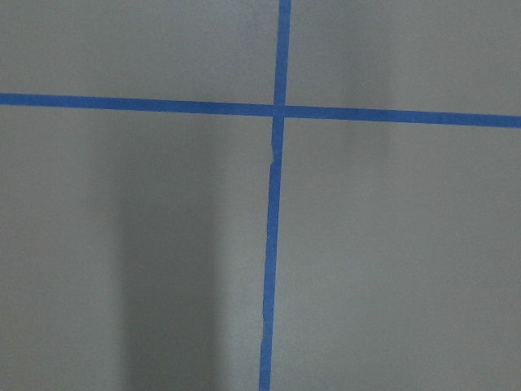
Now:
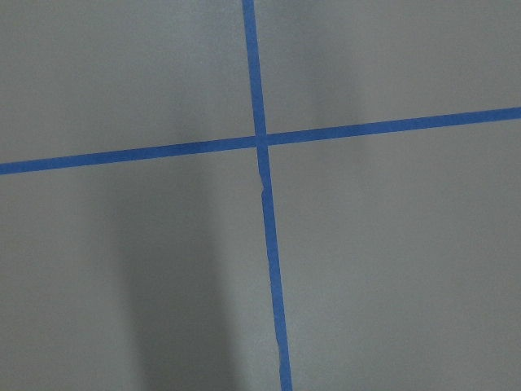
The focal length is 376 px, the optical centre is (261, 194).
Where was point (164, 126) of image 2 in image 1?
[181, 80]
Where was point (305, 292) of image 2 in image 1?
[299, 271]
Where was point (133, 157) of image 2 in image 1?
[144, 107]
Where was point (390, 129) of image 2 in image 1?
[413, 120]
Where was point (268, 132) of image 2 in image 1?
[287, 103]
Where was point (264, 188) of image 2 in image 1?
[274, 160]
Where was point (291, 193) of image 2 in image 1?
[301, 170]
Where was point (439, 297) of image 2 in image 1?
[432, 298]
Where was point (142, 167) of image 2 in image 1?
[153, 119]
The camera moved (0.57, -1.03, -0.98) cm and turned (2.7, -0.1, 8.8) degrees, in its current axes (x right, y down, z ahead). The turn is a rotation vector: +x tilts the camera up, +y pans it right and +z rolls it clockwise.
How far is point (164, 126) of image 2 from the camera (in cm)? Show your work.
Same point in image 1: (181, 80)
Lens distortion: small
Without the rotation = (181, 80) rotated by (-2.7, 0.1, -8.8) degrees = (168, 112)
Shift in y = 112 - 126 = -14 px
Pixels from centre = 112 - 194 = -82 px
Depth = (focal length · move down - pixels from centre · move ahead) / shift = (376 · (-1.03) - (-82) · (-0.98)) / (-14) = (-387.28 - 80.36) / (-14) = -467.64 / (-14) = 33.4 cm
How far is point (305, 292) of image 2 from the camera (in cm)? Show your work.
Same point in image 1: (299, 271)
Lens distortion: small
Without the rotation = (299, 271) rotated by (-2.7, 0.1, -8.8) degrees = (313, 283)
Shift in y = 283 - 292 = -9 px, too small to triangulate
Estimated depth ≈ 34.3 cm
